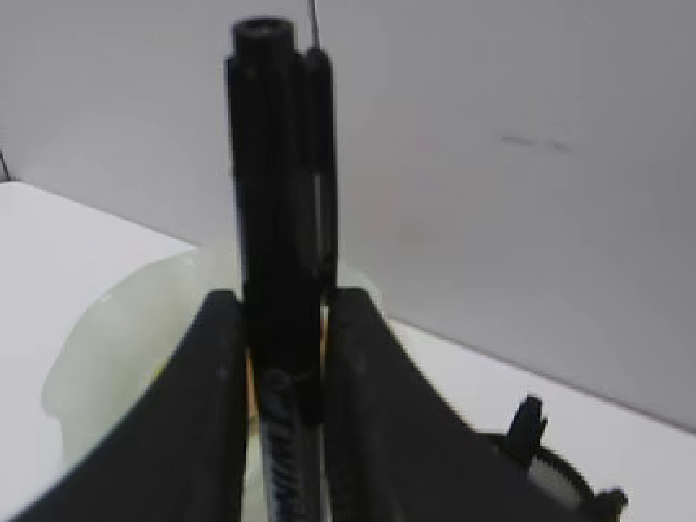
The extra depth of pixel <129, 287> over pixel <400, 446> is forty-six centimetres.
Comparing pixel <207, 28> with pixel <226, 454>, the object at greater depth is pixel <207, 28>.
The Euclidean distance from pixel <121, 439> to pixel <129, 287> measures forty-eight centimetres.
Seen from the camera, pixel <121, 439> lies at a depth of eight centimetres.
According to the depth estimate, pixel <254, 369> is eleven centimetres from the camera.
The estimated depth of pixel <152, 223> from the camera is sixty-nine centimetres.
